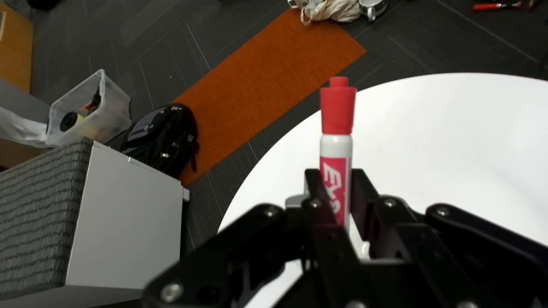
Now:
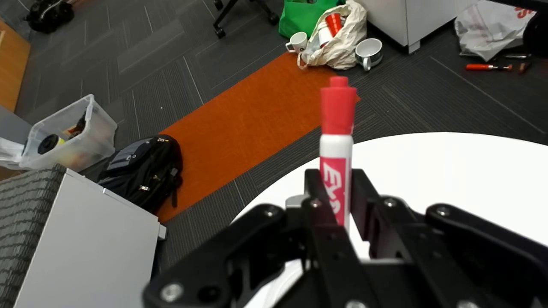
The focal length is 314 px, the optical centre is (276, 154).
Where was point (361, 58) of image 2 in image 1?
[365, 8]
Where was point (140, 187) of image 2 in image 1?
[161, 154]
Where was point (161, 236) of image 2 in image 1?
[186, 198]
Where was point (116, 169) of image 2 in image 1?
[136, 139]
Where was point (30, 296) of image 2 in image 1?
[81, 253]
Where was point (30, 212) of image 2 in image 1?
[68, 182]
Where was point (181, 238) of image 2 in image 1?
[204, 199]
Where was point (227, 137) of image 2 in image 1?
[237, 100]
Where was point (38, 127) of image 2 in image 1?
[57, 106]
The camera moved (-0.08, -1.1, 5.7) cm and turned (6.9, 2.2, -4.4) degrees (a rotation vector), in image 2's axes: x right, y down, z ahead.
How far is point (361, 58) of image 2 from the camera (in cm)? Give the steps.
In image 1: (365, 8)
Lens distortion: small
Corrected for the turn = (365, 8) rotated by (-6.9, -2.2, 4.4) degrees = (357, 59)
Shift in x = 357 - 361 = -4 px, too small to triangulate
Depth ≈ 143.0 cm
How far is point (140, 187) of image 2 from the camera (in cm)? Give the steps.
In image 1: (161, 154)
Lens distortion: small
Corrected for the turn = (161, 154) rotated by (-6.9, -2.2, 4.4) degrees = (145, 183)
Shift in x = 145 - 140 = 5 px, too small to triangulate
Depth ≈ 138.2 cm
